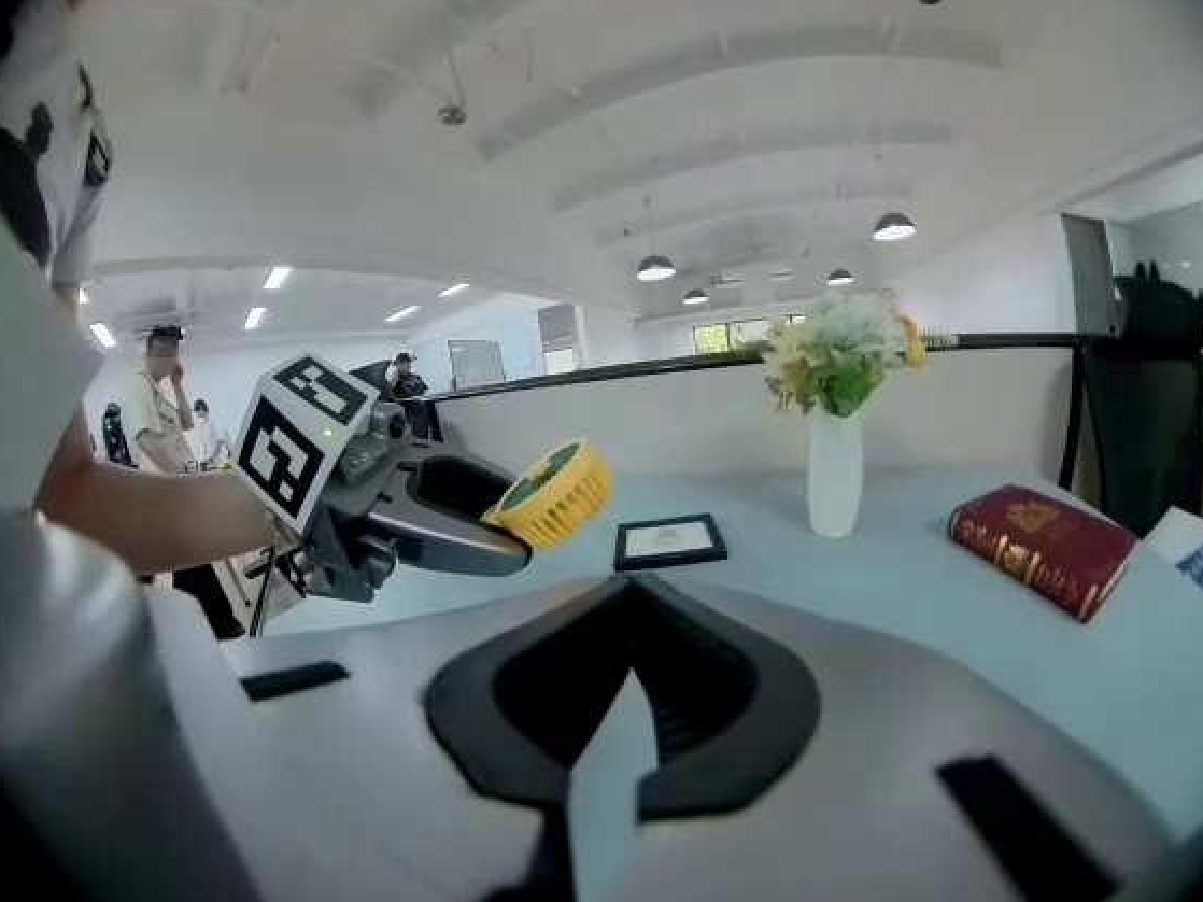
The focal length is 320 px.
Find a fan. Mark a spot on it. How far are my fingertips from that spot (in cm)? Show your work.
Where the fingertips would meet: pixel (613, 571), depth ≈ 10.7 cm
Fan: pixel (547, 491), depth ≈ 17.6 cm
Ahead = object depth - fingertip depth = 17.6 - 10.7 = 6.9 cm
Right of the fingertips ≈ -4.1 cm
Down from the fingertips ≈ -1.2 cm
Total distance = √(ahead² + right² + down²) = √(6.9² + (-4.1)² + (-1.2)²) = 8.1 cm
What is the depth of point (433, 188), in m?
2.660
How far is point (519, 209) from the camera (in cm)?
370.5
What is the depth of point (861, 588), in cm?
29.7
